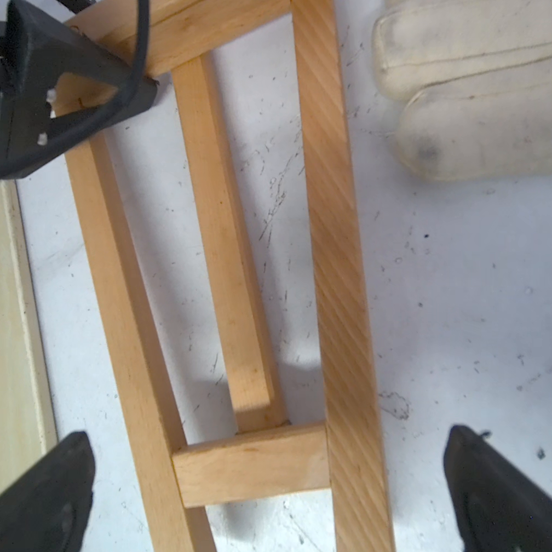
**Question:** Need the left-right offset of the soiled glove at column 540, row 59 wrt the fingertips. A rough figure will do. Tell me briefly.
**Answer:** 11 cm to the right, approximately.

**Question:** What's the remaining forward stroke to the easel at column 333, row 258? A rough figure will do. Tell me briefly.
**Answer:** 6 cm in the pointing direction.

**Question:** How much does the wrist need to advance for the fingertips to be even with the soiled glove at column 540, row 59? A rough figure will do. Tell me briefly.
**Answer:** Roughly 10 cm ahead of the tips.

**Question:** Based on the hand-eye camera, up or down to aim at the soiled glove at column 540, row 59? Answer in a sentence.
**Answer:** It's up.

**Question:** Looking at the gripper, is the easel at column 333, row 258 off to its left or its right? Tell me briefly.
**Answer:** Right, no doubt.

